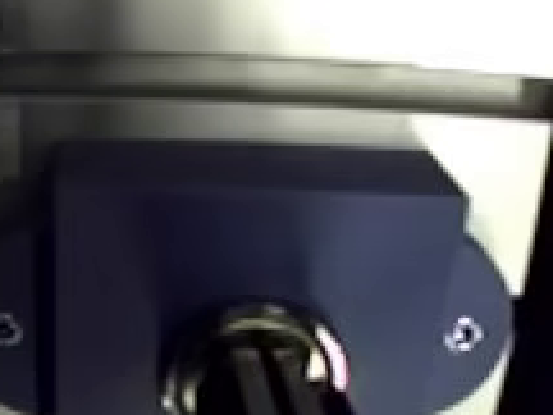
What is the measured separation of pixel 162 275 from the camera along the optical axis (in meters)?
0.174

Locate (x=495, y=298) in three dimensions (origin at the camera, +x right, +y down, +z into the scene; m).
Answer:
(0.047, 0.019, 0.206)

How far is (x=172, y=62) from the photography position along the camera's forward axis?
0.189 m

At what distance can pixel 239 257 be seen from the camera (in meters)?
0.176

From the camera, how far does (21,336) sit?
19.2 centimetres

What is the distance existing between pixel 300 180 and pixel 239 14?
0.034 meters

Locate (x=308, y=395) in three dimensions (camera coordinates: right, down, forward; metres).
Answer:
(0.006, 0.031, 0.159)

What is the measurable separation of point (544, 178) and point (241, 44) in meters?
0.073

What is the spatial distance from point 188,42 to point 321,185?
0.121ft

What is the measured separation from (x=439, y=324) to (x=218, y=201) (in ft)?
0.166

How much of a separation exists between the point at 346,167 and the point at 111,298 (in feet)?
0.165

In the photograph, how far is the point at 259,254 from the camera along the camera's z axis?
6.93 inches

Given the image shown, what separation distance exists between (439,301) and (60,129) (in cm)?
7.9

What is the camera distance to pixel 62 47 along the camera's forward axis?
17.9 cm

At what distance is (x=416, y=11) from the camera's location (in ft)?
0.616

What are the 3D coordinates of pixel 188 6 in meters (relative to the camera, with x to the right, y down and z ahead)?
(-0.016, -0.037, 0.180)

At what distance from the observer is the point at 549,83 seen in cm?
20.5

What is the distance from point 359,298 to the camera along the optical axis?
7.18 inches
